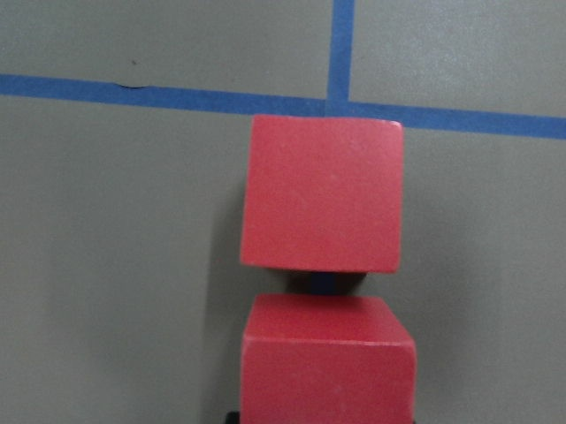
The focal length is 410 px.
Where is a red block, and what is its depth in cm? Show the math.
Pixel: (329, 359)
Opposite edges: (242, 359), (415, 359)
Span in the image = 415 - 242 = 173 px
True span ~ 4.8 cm
Distance = focal length * true span / span in the image = 410 * 4.8 / 173 = 11.4 cm
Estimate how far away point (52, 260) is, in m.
0.183
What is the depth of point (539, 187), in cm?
17.8
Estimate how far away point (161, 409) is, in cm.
17.5
